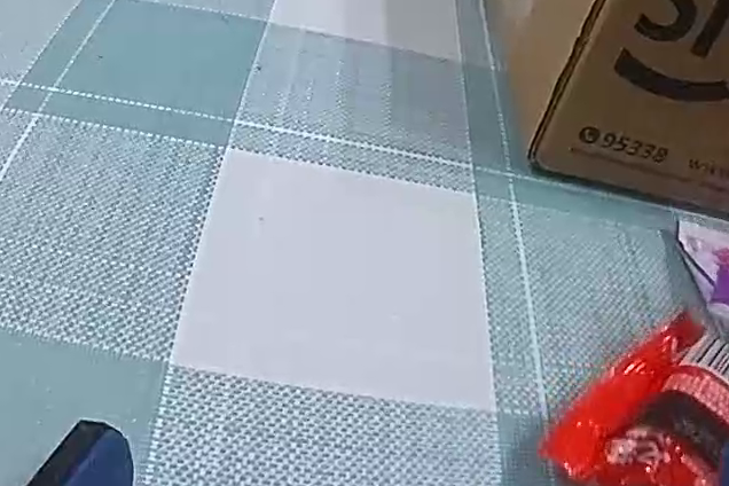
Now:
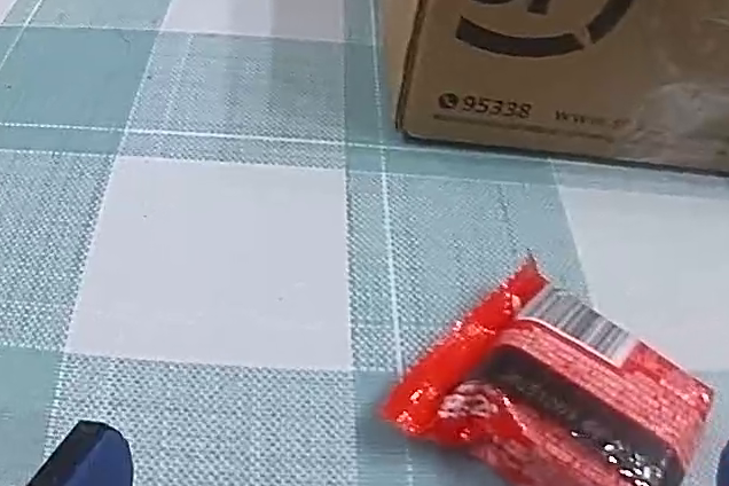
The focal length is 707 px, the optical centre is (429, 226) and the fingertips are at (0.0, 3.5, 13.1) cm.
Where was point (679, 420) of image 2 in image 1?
out of view
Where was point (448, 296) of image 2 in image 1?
[586, 338]
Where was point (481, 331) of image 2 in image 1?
[647, 375]
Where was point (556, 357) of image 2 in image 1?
[726, 407]
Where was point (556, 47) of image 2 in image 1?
[707, 93]
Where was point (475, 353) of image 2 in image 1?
[640, 397]
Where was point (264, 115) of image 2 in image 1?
[385, 125]
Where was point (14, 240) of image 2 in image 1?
[107, 226]
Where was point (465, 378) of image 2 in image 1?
[633, 423]
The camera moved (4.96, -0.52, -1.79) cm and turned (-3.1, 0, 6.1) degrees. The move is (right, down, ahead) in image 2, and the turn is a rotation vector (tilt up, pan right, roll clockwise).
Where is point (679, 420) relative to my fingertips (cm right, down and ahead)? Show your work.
Match in image 1: out of view, so can't triangulate
Depth ≈ 19.0 cm
Right of the camera ≈ 7.2 cm
Down from the camera ≈ 5.6 cm
Offset = (right, down, depth) − fingertips = (7.2, 5.6, 19.0) − (0.0, 3.5, 13.1) = (7.2, 2.1, 5.9) cm
Is that point where the fingertips would close? no
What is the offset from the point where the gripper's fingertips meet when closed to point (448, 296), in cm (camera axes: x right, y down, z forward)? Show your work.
Match in image 1: (586, 338)
Lens distortion: small
Without the rotation = (586, 338) rotated by (3.1, 0, -6.1) degrees = (594, 282)
Shift in x = 594 − 448 = 146 px
Pixels from centre = 594 − 429 = 165 px
Depth = (focal length × move right − pixels from centre × move ahead) / shift = (707 × 4.96 − 165 × (-1.79)) / 146 = (3506.72 − (-295.35)) / 146 = 3802.07 / 146 = 26.0 cm
Right of the camera = (x − centre x) × depth / focal length = (448 − 429) × 26.0 / 707 = 0.7 cm
Down from the camera = (y − centre y) × depth / focal length = (296 − 226) × 26.0 / 707 = 2.6 cm
Offset = (right, down, depth) − fingertips = (0.7, 2.6, 26.0) − (0.0, 3.5, 13.1) = (0.7, -0.9, 12.9) cm
Is that point where the fingertips would close? no
